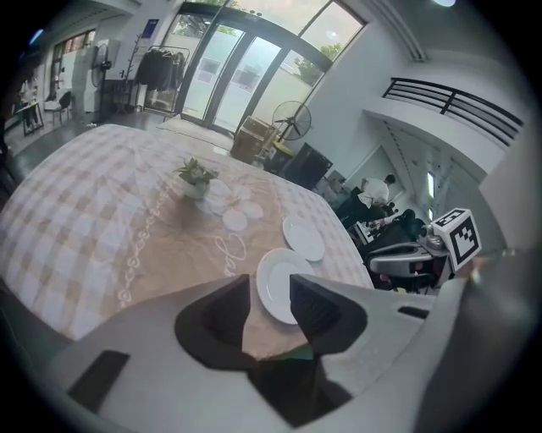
Of the two, point (x=342, y=191) and point (x=285, y=224), which one is farther back? Answer in a sentence.

Of the two, point (x=342, y=191) and point (x=285, y=224), the farther is point (x=342, y=191).

Distance of point (x=174, y=217) relative to point (x=209, y=194), in meters? Answer in a sentence.

The estimated distance from point (x=174, y=217) to point (x=209, y=194) is 0.11 m.

Please verify whether the lens is less than 1 m from point (x=337, y=180). True or false?

false

Measure point (x=320, y=110) to point (x=272, y=134), straight line. Use meters. Answer in a sentence.

A straight line from point (x=320, y=110) to point (x=272, y=134) would be 1.19 m long.

Where along the depth axis is point (x=272, y=134), counting from the camera, in meters? Answer in a sentence.

In camera coordinates, point (x=272, y=134) has a depth of 2.38 m.

Which of these is closer to the viewer: point (x=320, y=110) or point (x=174, y=217)? Answer in a sentence.

When point (x=320, y=110) and point (x=174, y=217) are compared by distance to the camera, the closer is point (x=174, y=217).

